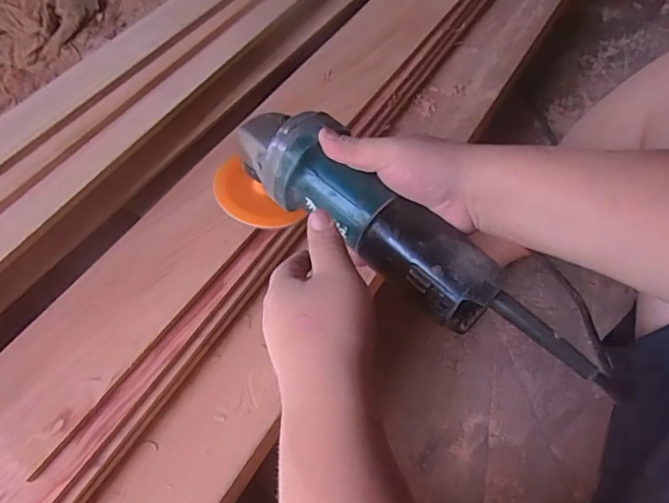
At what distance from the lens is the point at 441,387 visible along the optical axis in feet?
2.609

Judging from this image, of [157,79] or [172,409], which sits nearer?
[172,409]

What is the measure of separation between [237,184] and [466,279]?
0.762ft

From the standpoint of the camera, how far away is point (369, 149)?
40.1 cm

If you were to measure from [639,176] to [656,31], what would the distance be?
875 mm

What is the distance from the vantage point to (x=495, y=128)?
0.918 m

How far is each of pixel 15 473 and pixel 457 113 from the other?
0.615 m

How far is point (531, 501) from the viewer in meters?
0.754

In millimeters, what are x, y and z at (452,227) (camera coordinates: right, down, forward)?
(91, -19, 408)

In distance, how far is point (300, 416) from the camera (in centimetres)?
28.3

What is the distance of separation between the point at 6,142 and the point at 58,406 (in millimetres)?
275

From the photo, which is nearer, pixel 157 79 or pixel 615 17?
pixel 157 79

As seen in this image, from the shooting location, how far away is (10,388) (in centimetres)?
44.2

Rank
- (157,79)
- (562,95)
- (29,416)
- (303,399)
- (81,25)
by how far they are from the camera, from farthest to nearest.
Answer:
(81,25)
(562,95)
(157,79)
(29,416)
(303,399)

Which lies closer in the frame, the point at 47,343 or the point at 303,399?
the point at 303,399

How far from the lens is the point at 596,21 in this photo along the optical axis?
102.2 cm

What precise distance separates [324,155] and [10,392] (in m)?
0.324

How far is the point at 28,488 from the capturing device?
1.359 ft

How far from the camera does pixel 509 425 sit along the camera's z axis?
774 millimetres

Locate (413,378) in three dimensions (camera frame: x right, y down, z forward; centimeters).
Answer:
(11.9, 19.0, 80.0)

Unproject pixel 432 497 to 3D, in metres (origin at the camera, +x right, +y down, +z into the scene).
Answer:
(0.140, 0.350, 0.760)

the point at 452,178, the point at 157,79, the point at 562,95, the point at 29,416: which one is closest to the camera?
the point at 452,178

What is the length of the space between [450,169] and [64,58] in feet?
3.211
